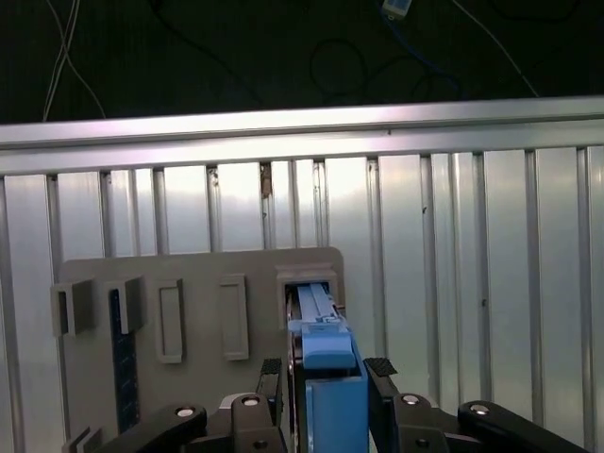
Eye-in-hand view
Question: Guess how far the point at (550,25) is from the lens. Measure in centimetres. A rough figure will do.
Answer: 111 cm

Question: Estimate the distance between the camera and the point at (361,30). Measure in centimetres. A rough figure will do.
Answer: 110 cm

Question: Depth-wise, which is further back, the point at (379,377) or the point at (99,48)?
Answer: The point at (99,48)

